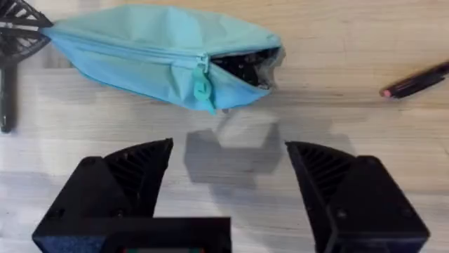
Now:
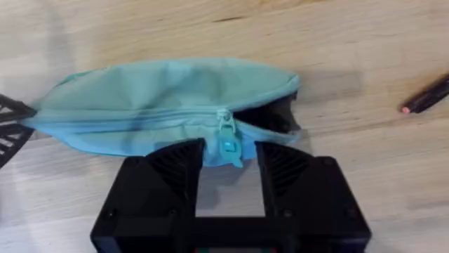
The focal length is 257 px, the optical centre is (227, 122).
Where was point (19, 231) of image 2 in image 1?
[31, 143]
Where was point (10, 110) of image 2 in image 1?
[35, 18]
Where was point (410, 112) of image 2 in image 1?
[391, 96]
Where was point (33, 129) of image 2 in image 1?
[49, 39]
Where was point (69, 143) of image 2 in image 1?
[77, 59]
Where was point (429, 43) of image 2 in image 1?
[424, 33]
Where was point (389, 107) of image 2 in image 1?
[371, 89]
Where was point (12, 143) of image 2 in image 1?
[33, 47]
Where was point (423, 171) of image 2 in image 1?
[396, 155]
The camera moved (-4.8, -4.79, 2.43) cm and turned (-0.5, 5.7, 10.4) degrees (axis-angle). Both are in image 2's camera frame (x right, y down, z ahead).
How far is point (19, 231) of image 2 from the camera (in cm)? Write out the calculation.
Same point in image 1: (31, 143)
Lens distortion: small
With the camera's turn undone = (31, 143) rotated by (0.5, -5.7, -10.4) degrees = (-5, 183)
Parallax in y = 183 − 231 = -48 px
Pixels from centre = 183 − 122 = 61 px
Depth = (focal length × move down − pixels from centre × move ahead) ÷ parallax = (257 × (-4.79) − 61 × 2.43) ÷ (-48) = (-1231.03 − 148.23) ÷ (-48) = -1379.26 ÷ (-48) = 28.7 cm
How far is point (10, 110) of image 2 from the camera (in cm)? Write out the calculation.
Same point in image 1: (35, 18)
Lens distortion: small
With the camera's turn undone = (35, 18) rotated by (0.5, -5.7, -10.4) degrees = (-27, 48)
Parallax in y = 48 − 110 = -62 px
Pixels from centre = 48 − 122 = -74 px
Depth = (focal length × move down − pixels from centre × move ahead) ÷ parallax = (257 × (-4.79) − (-74) × 2.43) ÷ (-62) = (-1231.03 − (-179.82)) ÷ (-62) = -1051.21 ÷ (-62) = 17.0 cm
